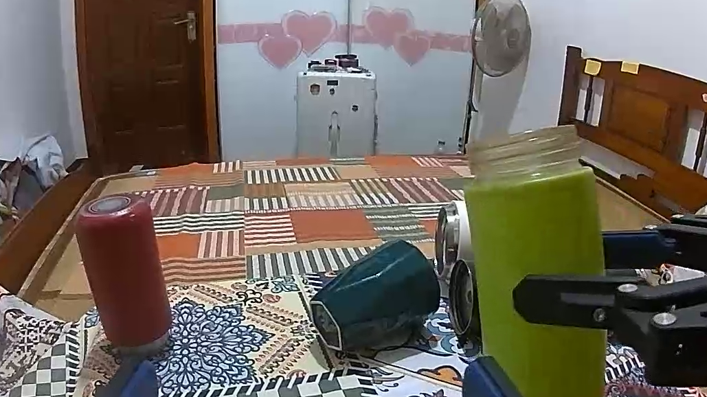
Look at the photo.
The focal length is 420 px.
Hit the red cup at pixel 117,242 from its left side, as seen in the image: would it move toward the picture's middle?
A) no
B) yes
B) yes
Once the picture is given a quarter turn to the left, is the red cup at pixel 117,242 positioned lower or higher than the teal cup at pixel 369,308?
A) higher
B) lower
B) lower
